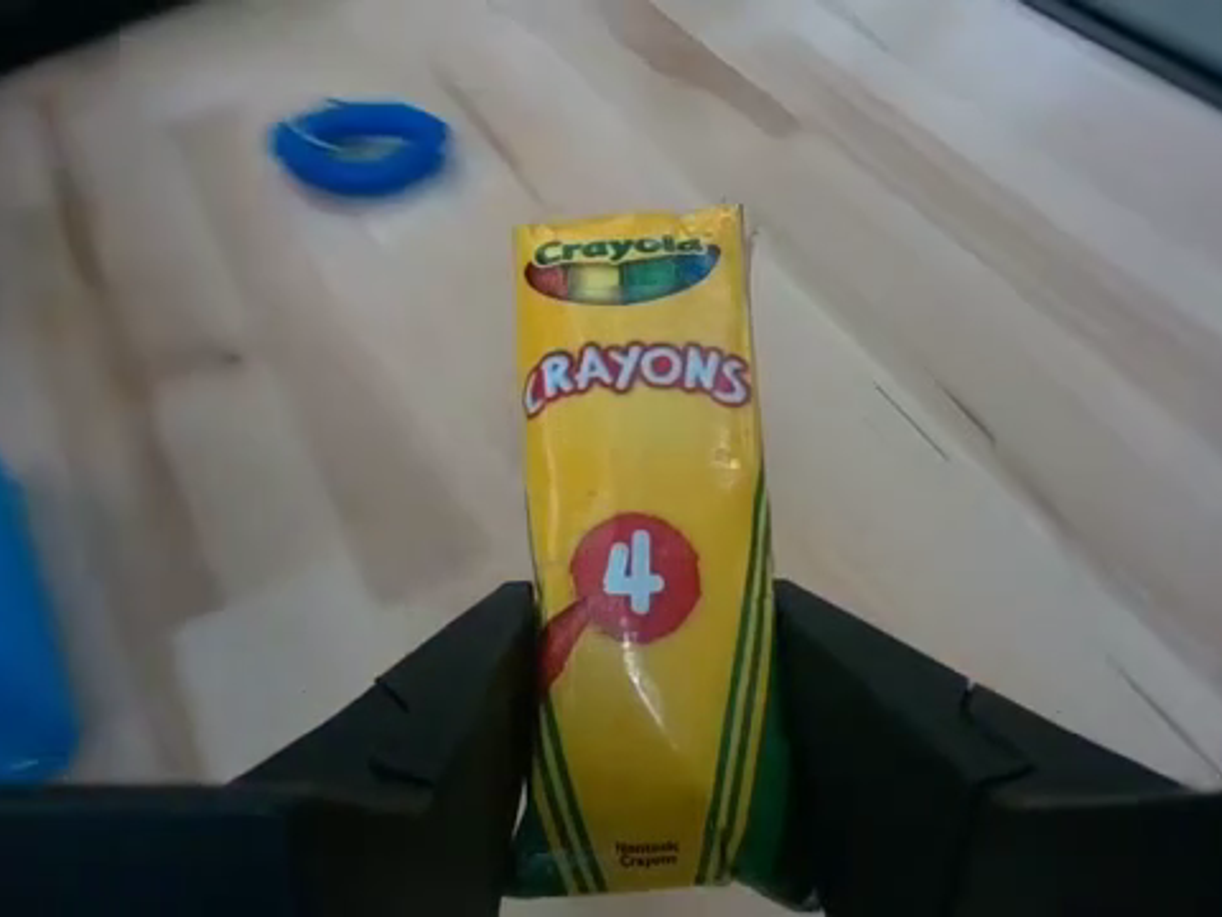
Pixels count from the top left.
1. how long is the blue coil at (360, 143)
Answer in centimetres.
I'd put the blue coil at (360, 143) at 5.7 cm.
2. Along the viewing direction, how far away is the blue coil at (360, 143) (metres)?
About 0.272 m.
